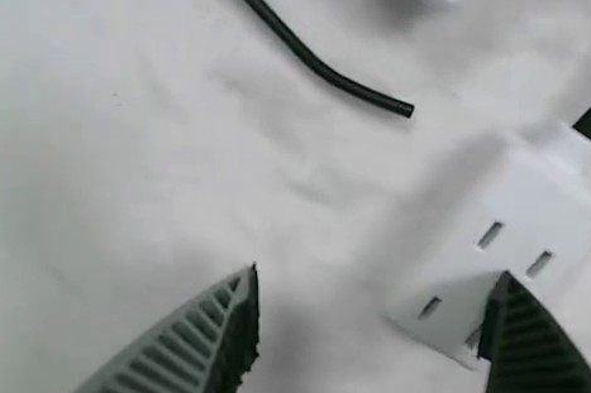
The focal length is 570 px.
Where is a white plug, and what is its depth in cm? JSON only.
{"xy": [527, 220], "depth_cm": 13.2}
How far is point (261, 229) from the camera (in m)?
0.147
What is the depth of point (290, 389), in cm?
16.3
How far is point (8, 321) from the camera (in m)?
0.172
